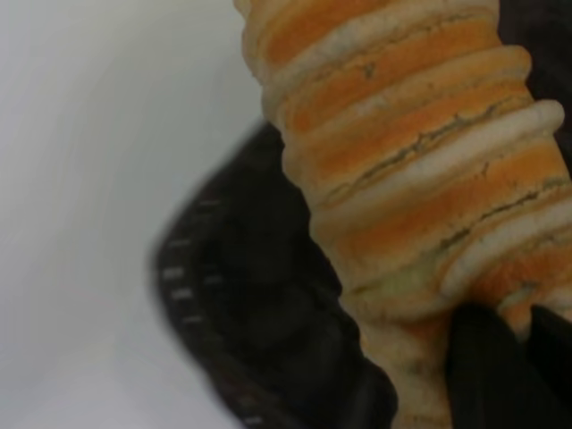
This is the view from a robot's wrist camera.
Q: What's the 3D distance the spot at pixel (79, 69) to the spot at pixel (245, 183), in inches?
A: I'd say 4.6 inches.
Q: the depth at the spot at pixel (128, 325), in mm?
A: Depth: 297 millimetres.
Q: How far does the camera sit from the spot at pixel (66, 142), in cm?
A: It's about 31.0 centimetres away.
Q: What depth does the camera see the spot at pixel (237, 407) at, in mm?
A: It's 287 millimetres away.
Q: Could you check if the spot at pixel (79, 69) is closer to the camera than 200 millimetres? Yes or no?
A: no
